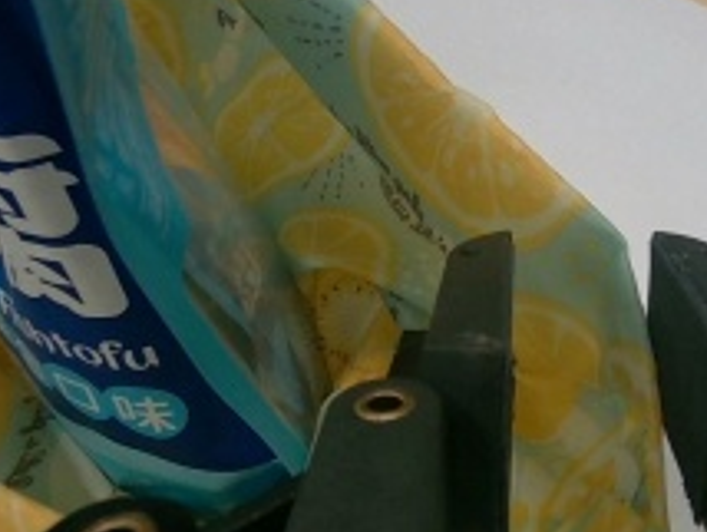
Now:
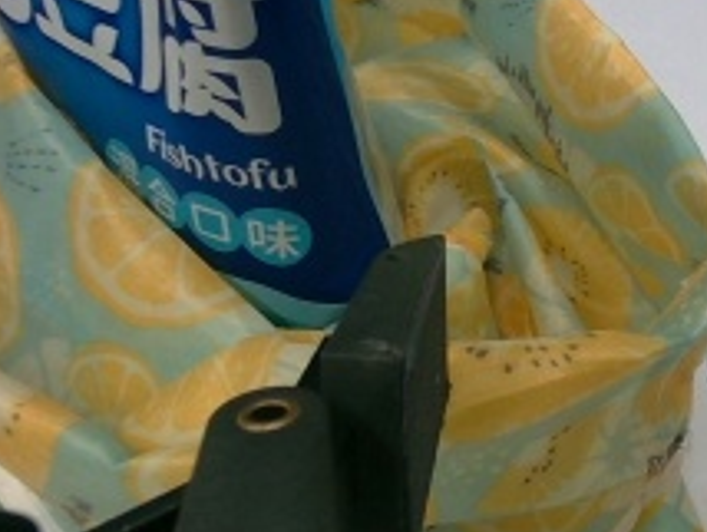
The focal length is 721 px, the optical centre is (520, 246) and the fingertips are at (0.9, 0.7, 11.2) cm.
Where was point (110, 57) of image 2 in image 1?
out of view
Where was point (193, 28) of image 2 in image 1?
[4, 214]
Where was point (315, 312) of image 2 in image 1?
[211, 480]
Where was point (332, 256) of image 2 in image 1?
[216, 427]
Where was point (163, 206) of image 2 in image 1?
[31, 364]
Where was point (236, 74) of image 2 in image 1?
[61, 261]
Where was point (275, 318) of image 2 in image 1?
[166, 483]
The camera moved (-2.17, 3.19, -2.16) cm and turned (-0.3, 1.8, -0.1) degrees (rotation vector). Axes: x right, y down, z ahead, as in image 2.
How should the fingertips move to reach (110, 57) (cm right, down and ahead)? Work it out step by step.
Same point in image 1: out of view, so can't triangulate
Estimated depth ≈ 14.7 cm
Right of the camera = (x − centre x) × depth / focal length = (110 − 520) × 14.7 / 721 = -8.4 cm
Down from the camera = (y − centre y) × depth / focal length = (57 − 246) × 14.7 / 721 = -3.9 cm
Offset = (right, down, depth) − fingertips = (-8.4, -3.9, 14.7) − (0.9, 0.7, 11.2) = (-9.3, -4.6, 3.5) cm
Between the fingers? no
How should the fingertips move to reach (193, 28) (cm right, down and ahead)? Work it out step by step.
Same point in image 1: (4, 214)
Lens distortion: small
Without the rotation = (4, 214) rotated by (0.3, -1.8, 0.1) degrees = (-31, 208)
Disparity in x = -31 − 193 = -224 px
Pixels from centre = -31 − 520 = -551 px
Depth = (focal length × move right − pixels from centre × move ahead) / disparity = (721 × (-2.17) − (-551) × (-2.16)) / (-224) = (-1564.57 − 1190.16) / (-224) = -2754.73 / (-224) = 12.3 cm
Right of the camera = (x − centre x) × depth / focal length = (193 − 520) × 12.3 / 721 = -5.6 cm
Down from the camera = (y − centre y) × depth / focal length = (28 − 246) × 12.3 / 721 = -3.7 cm
Offset = (right, down, depth) − fingertips = (-5.6, -3.7, 12.3) − (0.9, 0.7, 11.2) = (-6.5, -4.4, 1.1) cm
Between the fingers? no
